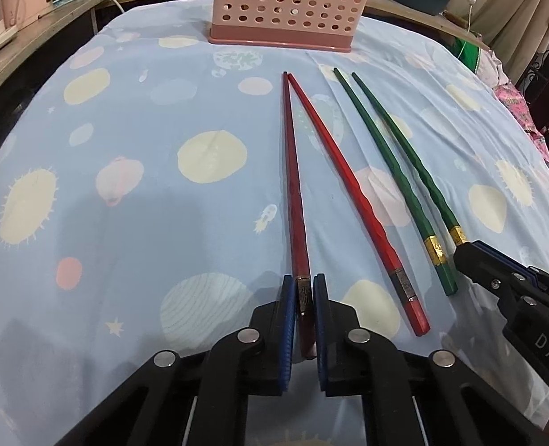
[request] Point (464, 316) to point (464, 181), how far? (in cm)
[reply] 11.9
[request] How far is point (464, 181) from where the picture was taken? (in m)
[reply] 0.189
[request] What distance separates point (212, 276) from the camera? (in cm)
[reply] 13.2
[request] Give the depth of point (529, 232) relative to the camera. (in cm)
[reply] 16.7
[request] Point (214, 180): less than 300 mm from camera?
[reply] Yes.
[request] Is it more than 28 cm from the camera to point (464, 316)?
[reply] No.
